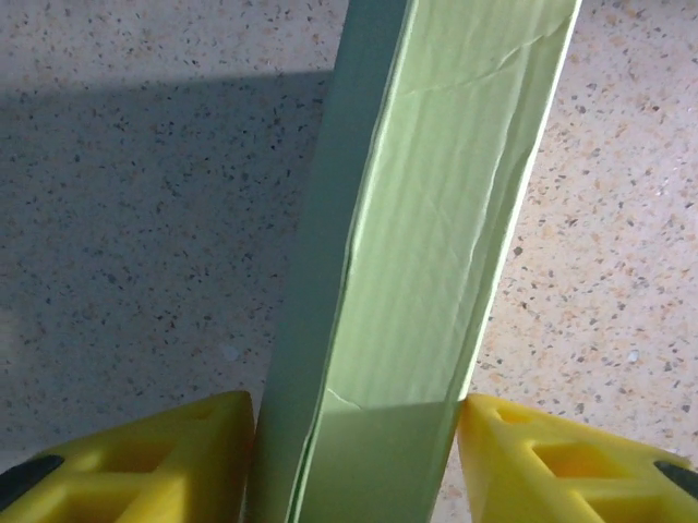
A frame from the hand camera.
Input: What's the distance from my viewpoint to the spot at (434, 45), in cm?
Output: 7.3
Input: Is it the case that the spot at (677, 167) is closer to the camera than the spot at (113, 275)?
Output: yep
Input: Now determine: the spot at (331, 239) or the spot at (600, 148), which is farther from the camera?
Output: spot at (600, 148)
Input: Is it the spot at (540, 156) or the spot at (366, 107) that's farther from the camera?
Output: spot at (540, 156)
Input: What's the 3D distance the spot at (540, 156) to the spot at (434, 45), in cm?
Output: 12.1
